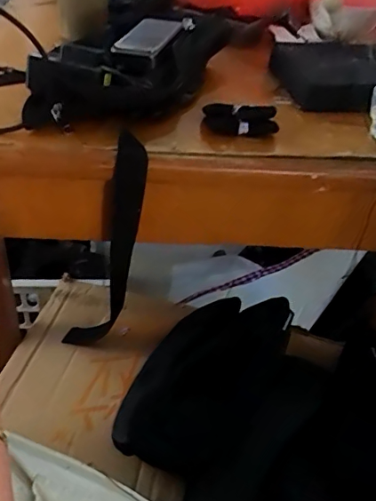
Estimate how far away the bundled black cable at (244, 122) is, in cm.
50.6
